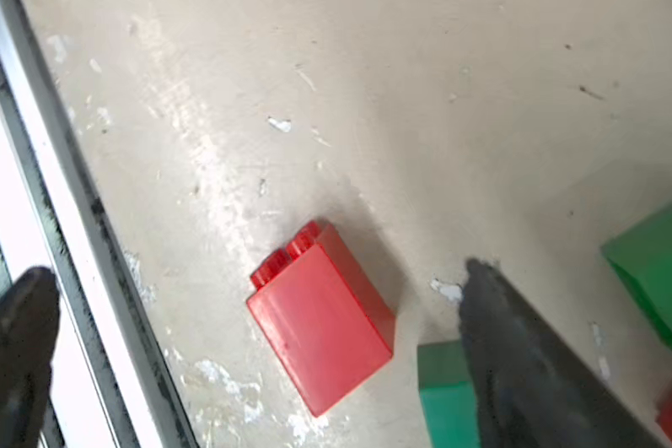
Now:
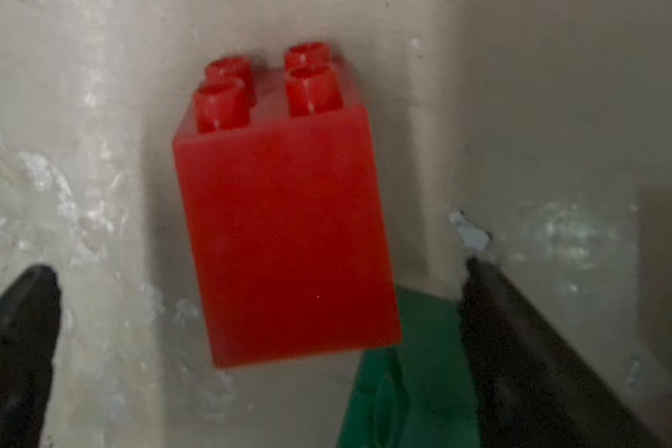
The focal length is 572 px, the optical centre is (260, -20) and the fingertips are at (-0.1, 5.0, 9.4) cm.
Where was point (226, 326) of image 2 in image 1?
[311, 392]
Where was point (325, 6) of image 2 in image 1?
[308, 199]
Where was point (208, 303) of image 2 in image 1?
[298, 387]
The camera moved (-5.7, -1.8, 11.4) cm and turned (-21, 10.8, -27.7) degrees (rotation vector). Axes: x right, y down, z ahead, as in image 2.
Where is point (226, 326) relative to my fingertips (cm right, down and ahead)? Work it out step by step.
Match in image 1: (311, 392)
Lens distortion: small
Without the rotation = (311, 392) rotated by (21, -10.8, 27.7) degrees = (81, 100)
Disparity in y = 100 - 326 = -226 px
Pixels from centre = 100 - (-20) = 120 px
Depth = (focal length * move down - pixels from centre * move ahead) / disparity = (572 * (-1.8) - 120 * 11.4) / (-226) = (-1029.6 - 1368) / (-226) = -2397.6 / (-226) = 10.6 cm
Right of the camera ≈ -0.6 cm
Down from the camera ≈ 6.0 cm
From the fingertips = (right, down, depth) - fingertips = (-0.6, 6.0, 10.6) - (-0.1, 5.0, 9.4) = (-0.5, 1.0, 1.2) cm
Between the fingers? maybe
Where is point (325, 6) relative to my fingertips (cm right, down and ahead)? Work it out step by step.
Match in image 1: (308, 199)
Lens distortion: small
Without the rotation = (308, 199) rotated by (21, -10.8, 27.7) degrees = (150, -40)
Disparity in x = 150 - 325 = -175 px
Pixels from centre = 150 - 260 = -110 px
Depth = (focal length * move right - pixels from centre * move ahead) / disparity = (572 * (-5.7) - (-110) * 11.4) / (-175) = (-3260.4 - (-1254)) / (-175) = -2006.4 / (-175) = 11.5 cm
Right of the camera = (x - centre x) * depth / focal length = (325 - 260) * 11.5 / 572 = 1.3 cm
Down from the camera = (y - centre y) * depth / focal length = (6 - (-20)) * 11.5 / 572 = 0.5 cm
From the fingertips = (right, down, depth) - fingertips = (1.3, 0.5, 11.5) - (-0.1, 5.0, 9.4) = (1.4, -4.5, 2.1) cm
Between the fingers? no
